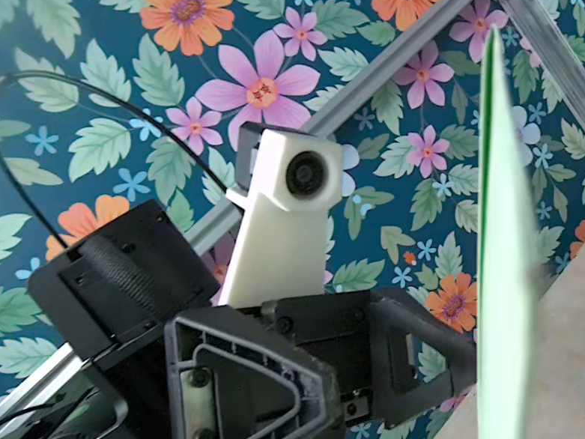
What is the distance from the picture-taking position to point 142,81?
2.326 ft

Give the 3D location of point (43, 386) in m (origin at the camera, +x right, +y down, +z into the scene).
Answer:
(-0.261, 0.178, 0.675)

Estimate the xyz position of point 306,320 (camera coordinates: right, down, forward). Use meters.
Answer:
(0.008, 0.041, 0.229)

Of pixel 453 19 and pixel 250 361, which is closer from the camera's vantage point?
pixel 250 361

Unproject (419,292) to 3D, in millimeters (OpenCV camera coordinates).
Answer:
(187, 99, 723)

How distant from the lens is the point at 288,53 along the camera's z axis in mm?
720

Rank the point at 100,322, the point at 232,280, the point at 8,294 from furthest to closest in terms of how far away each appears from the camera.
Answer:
the point at 8,294 → the point at 100,322 → the point at 232,280

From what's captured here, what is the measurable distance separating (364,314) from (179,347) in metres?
0.077

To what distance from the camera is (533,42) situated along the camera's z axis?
2.307 ft

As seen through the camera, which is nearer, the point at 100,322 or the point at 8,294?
the point at 100,322

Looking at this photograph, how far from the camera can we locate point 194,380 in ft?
0.700

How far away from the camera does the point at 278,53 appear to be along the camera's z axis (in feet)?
2.359

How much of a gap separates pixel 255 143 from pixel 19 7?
555 mm

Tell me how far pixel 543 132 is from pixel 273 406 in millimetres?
680

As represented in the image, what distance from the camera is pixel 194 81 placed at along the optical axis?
2.340 ft

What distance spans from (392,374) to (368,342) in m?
0.019

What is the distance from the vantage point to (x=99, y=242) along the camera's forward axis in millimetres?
293

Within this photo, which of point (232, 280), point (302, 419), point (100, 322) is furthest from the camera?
point (100, 322)

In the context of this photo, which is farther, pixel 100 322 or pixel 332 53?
pixel 332 53

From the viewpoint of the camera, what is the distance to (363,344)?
0.229 metres

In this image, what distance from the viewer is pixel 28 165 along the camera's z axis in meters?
0.703

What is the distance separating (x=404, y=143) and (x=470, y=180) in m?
0.112

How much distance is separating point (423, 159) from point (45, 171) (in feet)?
1.481
